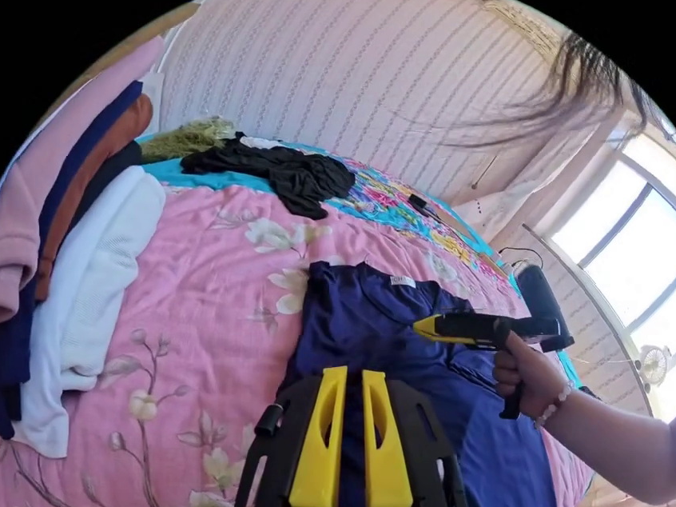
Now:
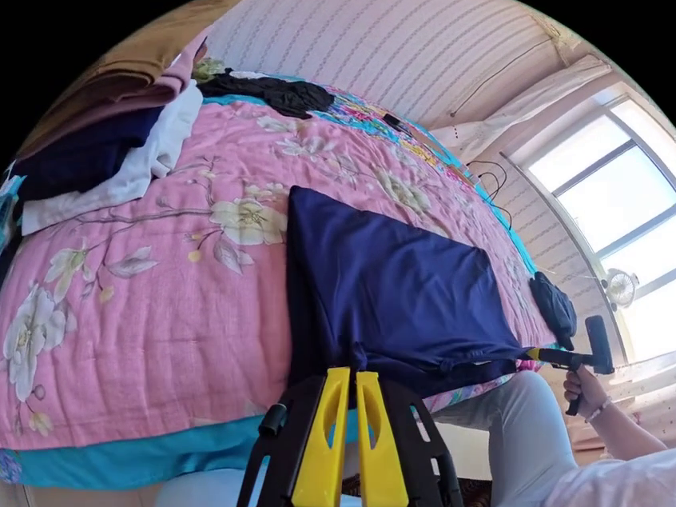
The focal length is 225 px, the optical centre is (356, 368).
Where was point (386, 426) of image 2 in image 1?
moved
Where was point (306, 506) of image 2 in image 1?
on the gripper
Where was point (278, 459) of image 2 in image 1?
on the gripper
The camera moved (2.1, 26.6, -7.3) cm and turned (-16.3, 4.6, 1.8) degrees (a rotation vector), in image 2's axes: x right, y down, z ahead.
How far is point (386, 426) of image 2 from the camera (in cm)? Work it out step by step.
Same point in image 1: it moved, so can't triangulate
Depth by eye ≈ 8.7 cm
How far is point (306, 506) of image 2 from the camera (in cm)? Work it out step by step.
Same point in image 1: it moves with the camera, so can't triangulate
Depth by eye ≈ 6.0 cm
